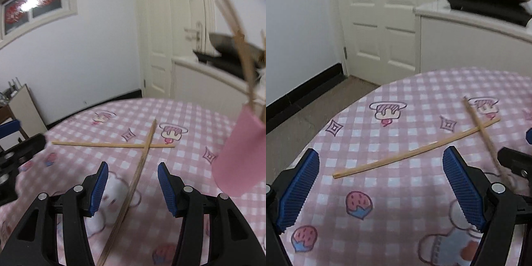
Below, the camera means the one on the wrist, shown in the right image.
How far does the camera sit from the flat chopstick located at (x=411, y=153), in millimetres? approx. 225 millimetres
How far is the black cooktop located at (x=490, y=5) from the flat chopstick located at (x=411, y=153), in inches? approx. 19 inches
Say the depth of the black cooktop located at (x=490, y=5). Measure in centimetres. approx. 41 centimetres
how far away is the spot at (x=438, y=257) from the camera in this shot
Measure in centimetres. approx. 14 centimetres
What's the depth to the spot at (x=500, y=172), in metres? approx. 0.20 metres
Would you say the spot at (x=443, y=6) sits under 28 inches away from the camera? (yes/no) yes
